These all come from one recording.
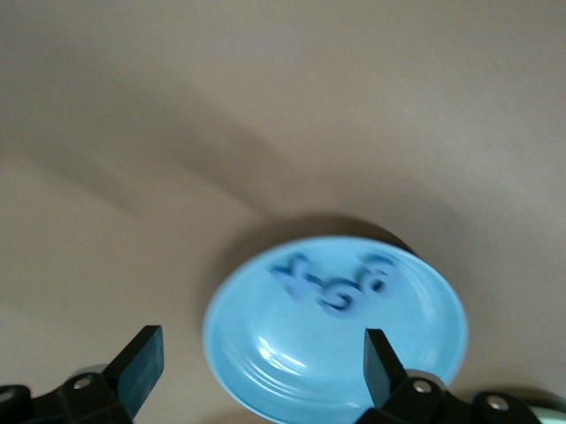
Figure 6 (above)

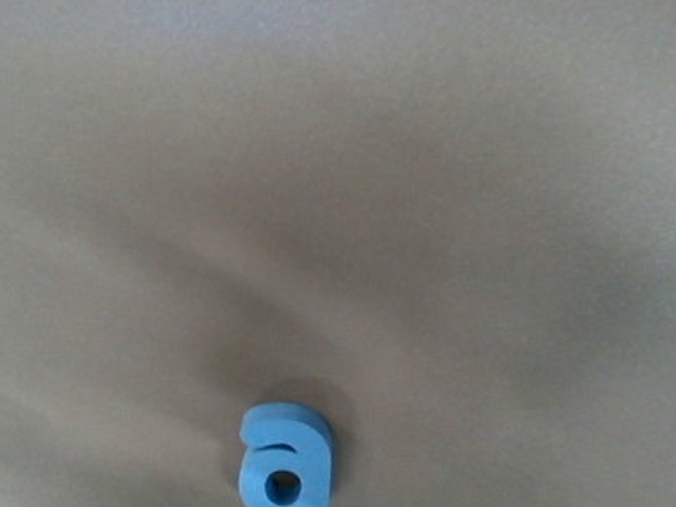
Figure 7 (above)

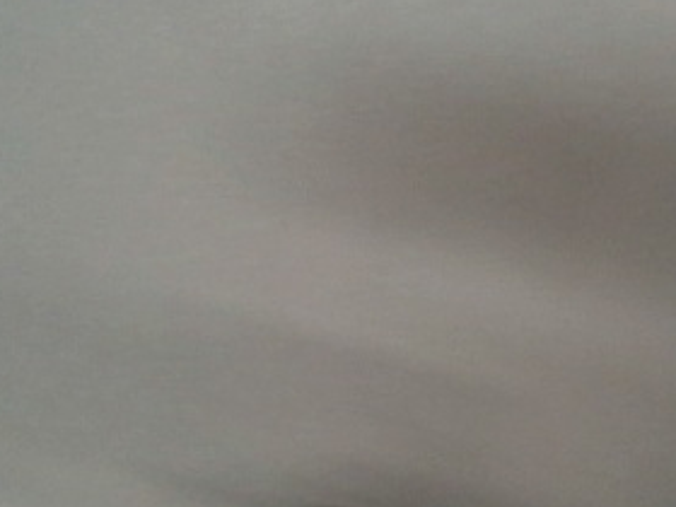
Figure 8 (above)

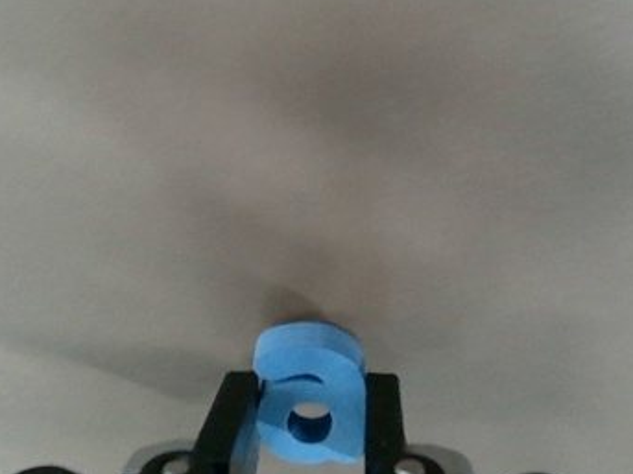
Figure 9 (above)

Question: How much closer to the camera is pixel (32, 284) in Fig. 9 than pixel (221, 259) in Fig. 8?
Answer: 3 cm

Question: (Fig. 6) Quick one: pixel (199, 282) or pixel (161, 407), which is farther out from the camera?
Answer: pixel (161, 407)

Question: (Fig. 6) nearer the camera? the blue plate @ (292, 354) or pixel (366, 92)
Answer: pixel (366, 92)

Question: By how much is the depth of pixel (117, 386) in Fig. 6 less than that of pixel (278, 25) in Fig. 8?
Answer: 6 cm

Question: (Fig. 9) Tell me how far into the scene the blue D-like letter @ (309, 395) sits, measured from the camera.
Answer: 15 cm

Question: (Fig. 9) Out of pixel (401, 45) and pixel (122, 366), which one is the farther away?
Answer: pixel (122, 366)

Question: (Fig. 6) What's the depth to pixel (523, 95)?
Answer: 21 cm

